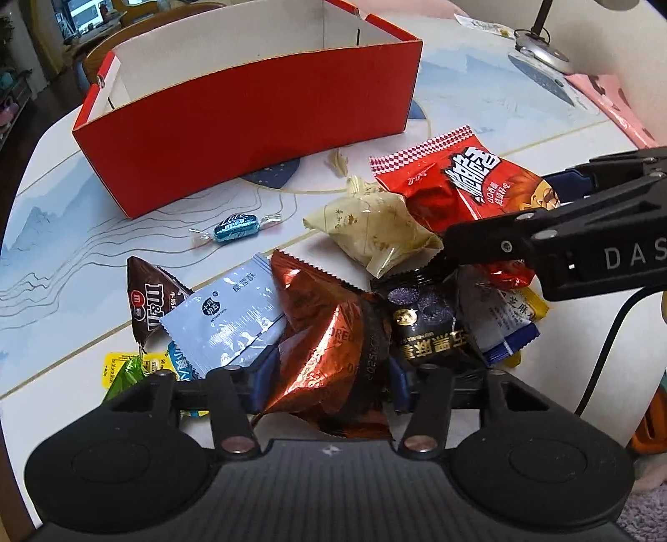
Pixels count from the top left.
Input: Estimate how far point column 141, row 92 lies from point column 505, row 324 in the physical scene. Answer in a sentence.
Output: My estimate is 46.0 centimetres.
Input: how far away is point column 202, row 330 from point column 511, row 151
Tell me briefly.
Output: About 35.8 centimetres, straight-line.
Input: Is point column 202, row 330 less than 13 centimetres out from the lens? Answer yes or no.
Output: no
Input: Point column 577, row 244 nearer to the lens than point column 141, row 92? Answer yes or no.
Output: yes
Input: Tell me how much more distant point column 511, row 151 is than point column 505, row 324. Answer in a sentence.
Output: My estimate is 13.1 centimetres.
